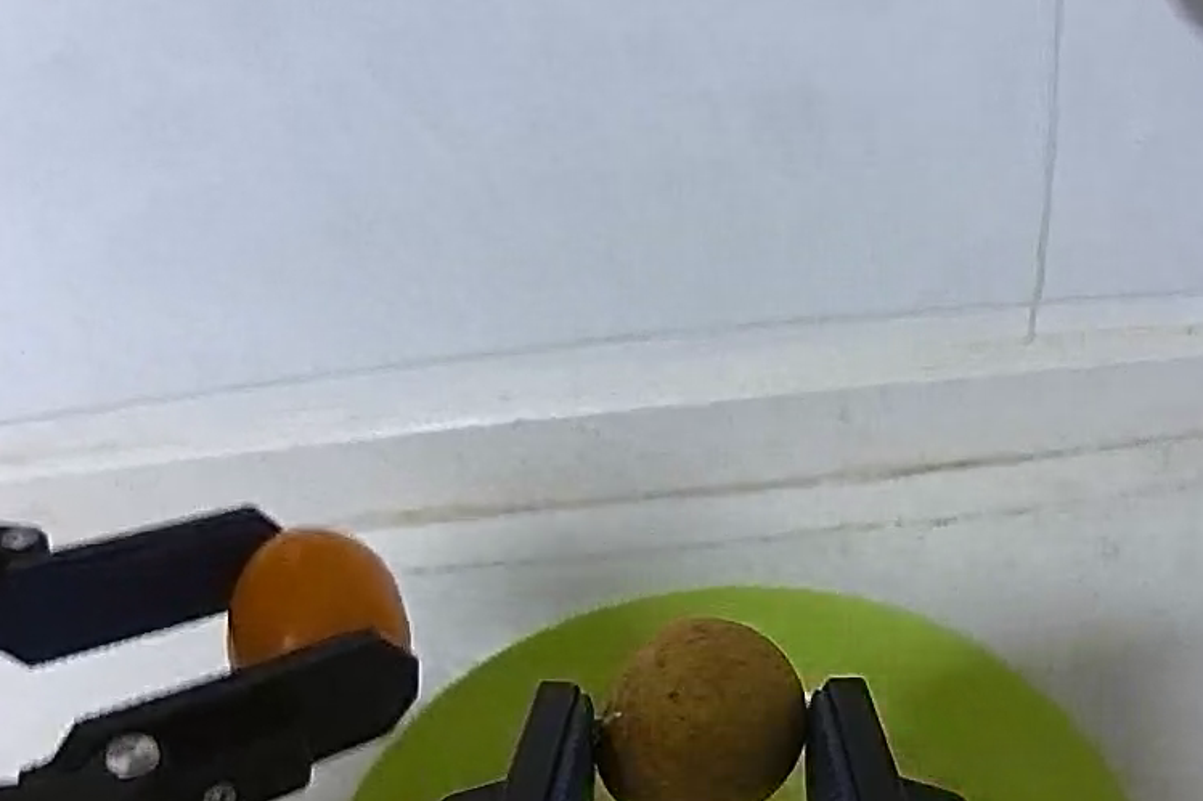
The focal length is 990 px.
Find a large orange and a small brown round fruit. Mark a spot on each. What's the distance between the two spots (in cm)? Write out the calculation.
Large orange: at (314, 586), depth ≈ 14.4 cm
Small brown round fruit: at (705, 716), depth ≈ 11.1 cm
Offset in the image plane ≈ 6.1 cm
Depth offset = 14.4 − 11.1 = 3.3 cm
Distance = √(offset in the image plane² + depth offset²) = √(6.1² + 3.3²) = 6.9 cm
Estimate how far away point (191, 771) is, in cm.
10.6
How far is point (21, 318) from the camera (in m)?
0.326
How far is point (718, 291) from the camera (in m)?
0.349
